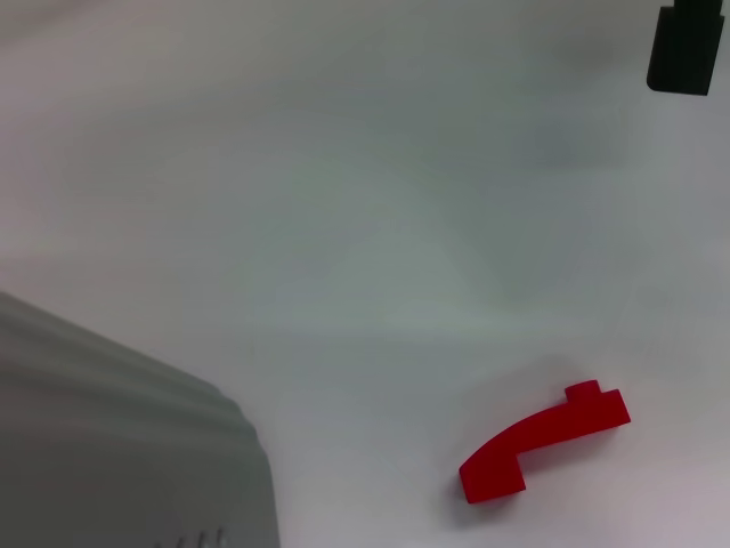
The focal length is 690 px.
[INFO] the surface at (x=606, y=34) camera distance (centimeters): 22.4
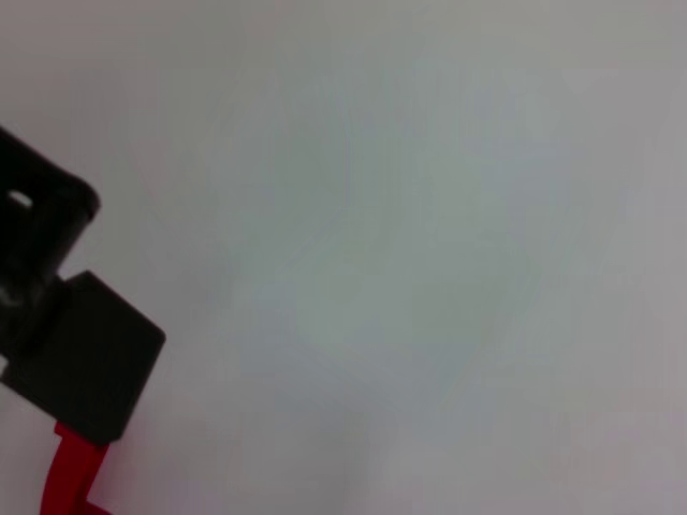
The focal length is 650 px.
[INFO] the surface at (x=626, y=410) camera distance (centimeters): 18.6
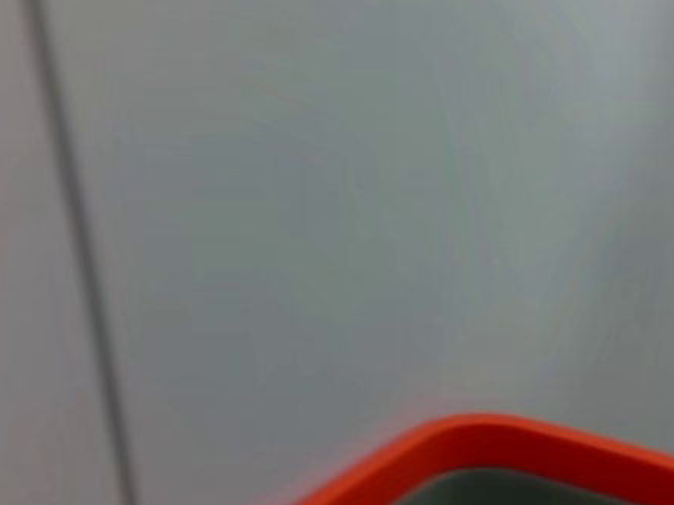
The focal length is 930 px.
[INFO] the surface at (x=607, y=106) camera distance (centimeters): 47.5
